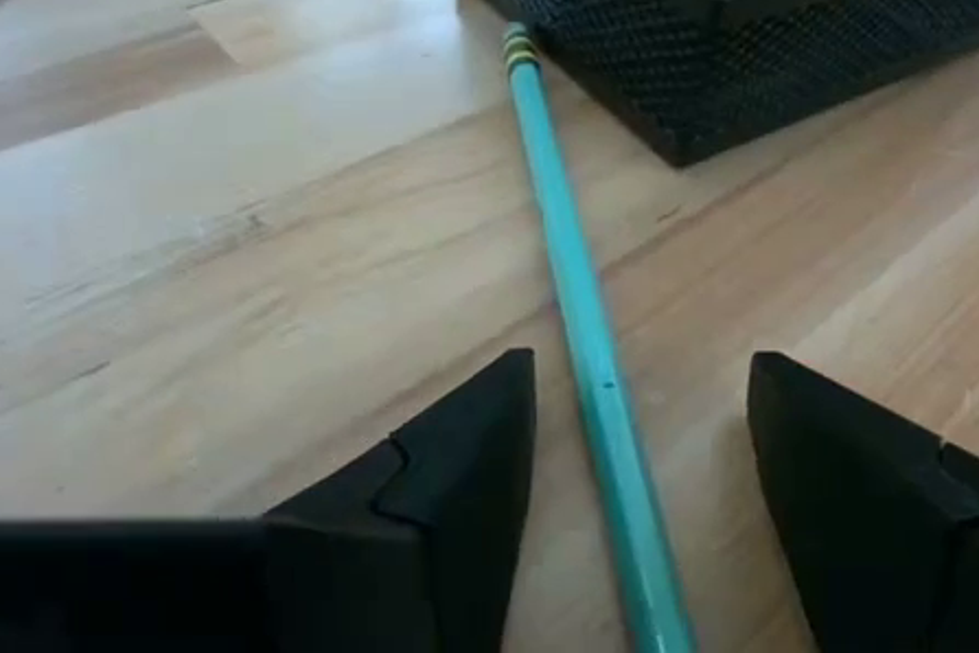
Work out how far the teal pencil is from the camera's viewpoint. Reply in plain English.
The teal pencil is at a depth of 3.3in.
